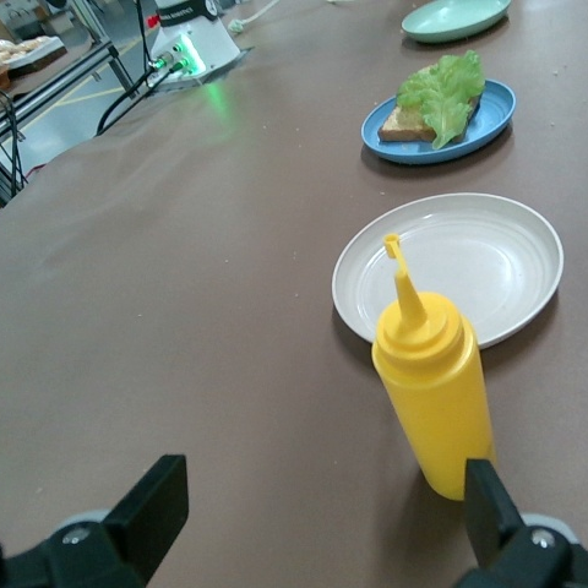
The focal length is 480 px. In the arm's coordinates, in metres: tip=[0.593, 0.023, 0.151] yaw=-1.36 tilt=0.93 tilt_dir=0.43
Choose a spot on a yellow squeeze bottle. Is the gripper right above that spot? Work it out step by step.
Yellow squeeze bottle: pixel (425, 348)
Going straight down, the gripper lands at: (417, 582)
Gap right in the picture ≈ 0.037 m
Gap up in the picture ≈ 0.050 m
Picture right, in the arm's axes = (cos(yaw), sin(yaw)) = (cos(-1.36), sin(-1.36)) = (0.209, -0.978)
Picture up, in the arm's axes = (-sin(yaw), cos(yaw)) = (0.978, 0.209)
Move = gap right × picture right + gap up × picture up = 0.037 × (0.209, -0.978) + 0.050 × (0.978, 0.209) = (0.057, -0.026) m
Target = tip + move = (0.593, 0.023) + (0.057, -0.026) = (0.650, -0.003) m
Distance to move = √(0.057² + (-0.026)²) = 0.063 m
Lined up (within 0.02 m)? 0.063 ≥ 0.02, so no
